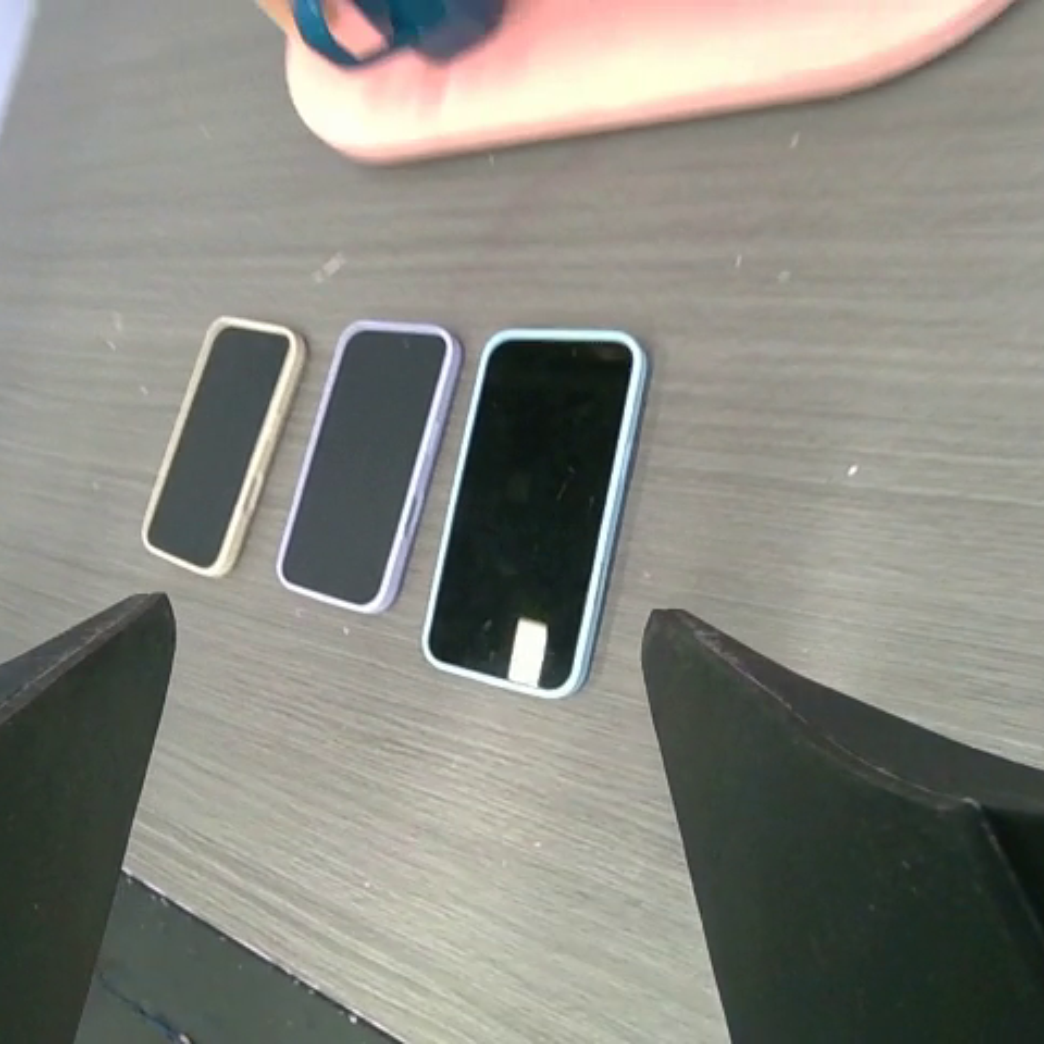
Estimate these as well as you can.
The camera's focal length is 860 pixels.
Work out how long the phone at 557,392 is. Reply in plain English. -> Lengthwise, the phone at 557,392 comes in at around 16.8cm.
